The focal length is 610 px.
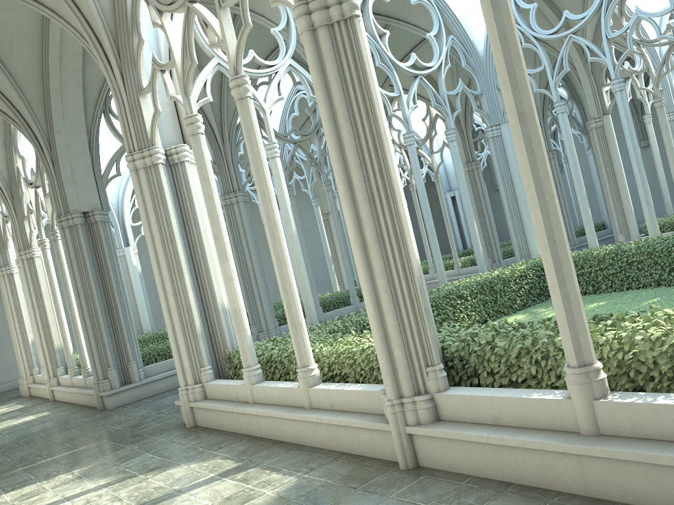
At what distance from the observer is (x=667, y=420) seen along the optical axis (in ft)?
11.7

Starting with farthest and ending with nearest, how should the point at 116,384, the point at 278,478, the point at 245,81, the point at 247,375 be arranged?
the point at 116,384 > the point at 247,375 > the point at 245,81 > the point at 278,478

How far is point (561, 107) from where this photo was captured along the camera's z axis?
12806 mm

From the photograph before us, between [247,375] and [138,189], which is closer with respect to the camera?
[247,375]

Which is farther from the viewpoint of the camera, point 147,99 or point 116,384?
point 116,384

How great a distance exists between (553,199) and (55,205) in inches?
441

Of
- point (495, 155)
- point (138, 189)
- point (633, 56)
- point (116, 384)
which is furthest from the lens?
point (633, 56)

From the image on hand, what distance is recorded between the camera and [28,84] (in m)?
11.9

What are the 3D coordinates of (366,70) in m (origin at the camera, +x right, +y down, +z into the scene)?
(0.25, -1.53, 5.12)

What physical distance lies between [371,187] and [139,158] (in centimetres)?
490

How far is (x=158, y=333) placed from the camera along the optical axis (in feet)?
68.8

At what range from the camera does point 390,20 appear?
1448 cm

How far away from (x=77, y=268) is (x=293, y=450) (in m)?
7.97

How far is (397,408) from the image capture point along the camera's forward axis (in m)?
5.12

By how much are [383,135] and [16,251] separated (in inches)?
626

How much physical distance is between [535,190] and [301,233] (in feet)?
40.1

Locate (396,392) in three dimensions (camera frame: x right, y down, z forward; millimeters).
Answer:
(506, 1193, 5152)

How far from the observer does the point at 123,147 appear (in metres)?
13.6

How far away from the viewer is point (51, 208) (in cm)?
1404

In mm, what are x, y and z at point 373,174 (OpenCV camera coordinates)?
(307, -660, 5144)

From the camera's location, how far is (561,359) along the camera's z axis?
461 cm

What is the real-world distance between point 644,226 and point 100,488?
51.0 feet

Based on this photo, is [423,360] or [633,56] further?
[633,56]
